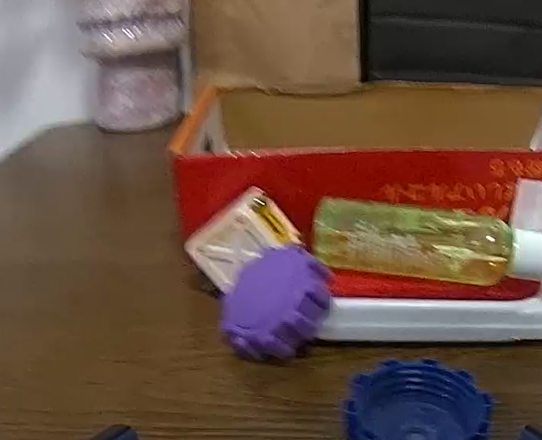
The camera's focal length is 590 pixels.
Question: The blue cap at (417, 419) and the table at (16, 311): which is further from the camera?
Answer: the table

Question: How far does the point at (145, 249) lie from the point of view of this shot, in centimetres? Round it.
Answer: ~38 cm

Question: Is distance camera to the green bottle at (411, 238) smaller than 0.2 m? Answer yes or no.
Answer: no

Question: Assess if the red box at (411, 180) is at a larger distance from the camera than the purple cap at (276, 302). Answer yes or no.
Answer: yes

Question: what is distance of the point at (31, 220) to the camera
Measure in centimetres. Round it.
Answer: ~45 cm

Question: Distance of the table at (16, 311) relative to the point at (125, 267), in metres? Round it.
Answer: ~0.07 m

